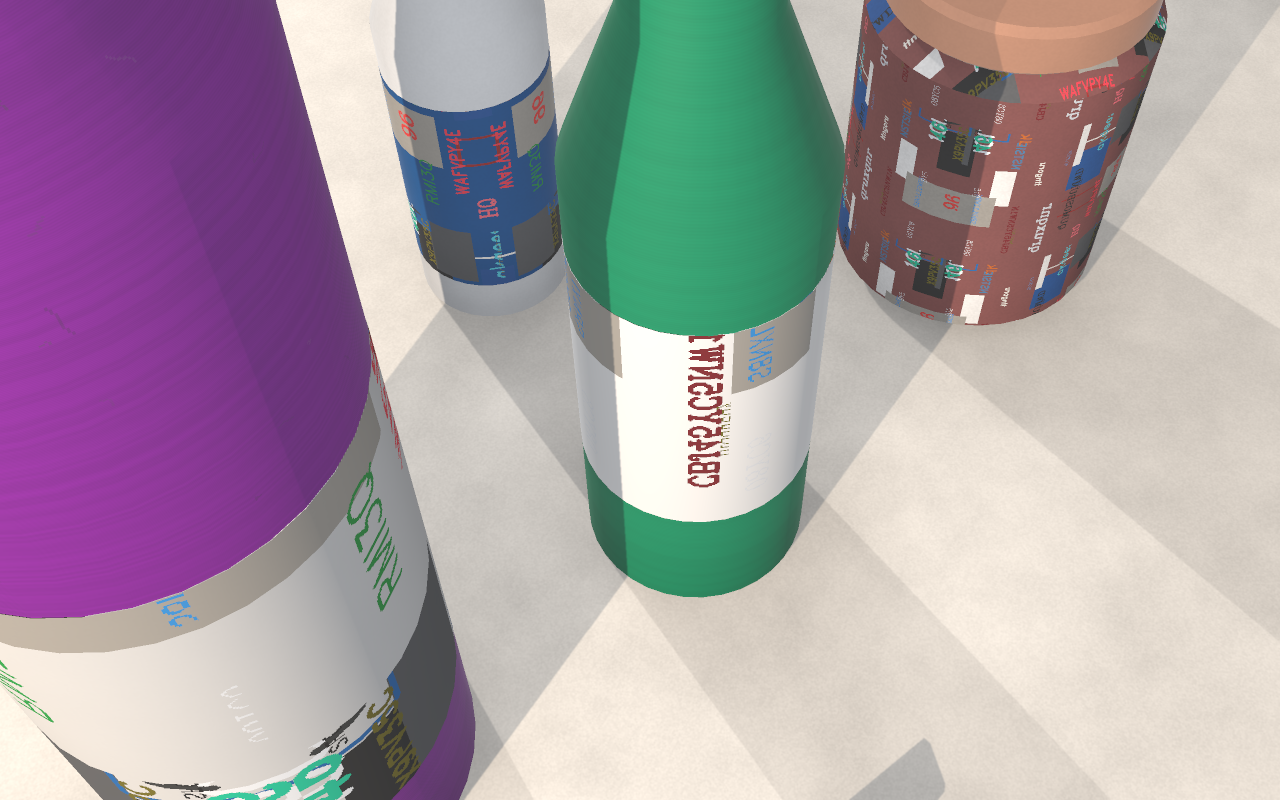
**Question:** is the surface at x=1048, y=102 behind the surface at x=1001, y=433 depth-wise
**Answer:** Nope

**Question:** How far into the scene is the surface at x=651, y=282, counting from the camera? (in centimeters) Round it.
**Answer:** Somewhere near 29 cm.

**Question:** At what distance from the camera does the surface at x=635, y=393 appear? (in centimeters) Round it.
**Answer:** Close to 33 cm.

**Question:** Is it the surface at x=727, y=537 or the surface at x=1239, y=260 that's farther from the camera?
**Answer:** That would be the surface at x=1239, y=260.

